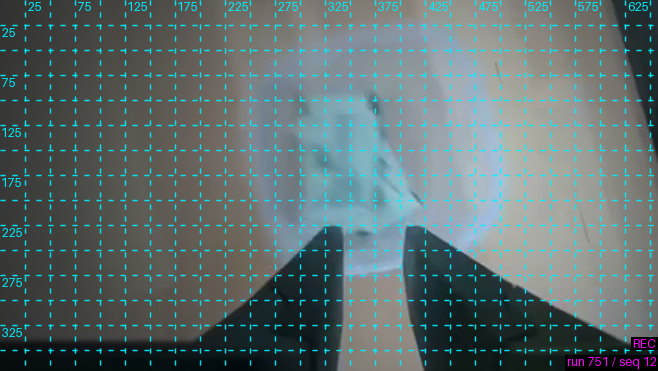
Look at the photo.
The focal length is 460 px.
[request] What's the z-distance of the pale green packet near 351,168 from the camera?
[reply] 0.201 meters
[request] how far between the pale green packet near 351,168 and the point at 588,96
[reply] 0.122 meters
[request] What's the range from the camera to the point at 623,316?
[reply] 0.220 meters
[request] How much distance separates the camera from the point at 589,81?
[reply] 0.221 meters
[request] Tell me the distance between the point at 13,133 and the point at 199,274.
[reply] 0.100 meters
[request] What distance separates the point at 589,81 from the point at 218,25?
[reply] 0.178 meters
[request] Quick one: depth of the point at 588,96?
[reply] 0.221 meters
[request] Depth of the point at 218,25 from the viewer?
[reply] 0.203 meters
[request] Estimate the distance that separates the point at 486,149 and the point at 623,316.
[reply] 0.105 meters
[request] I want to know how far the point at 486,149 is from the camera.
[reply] 0.215 meters
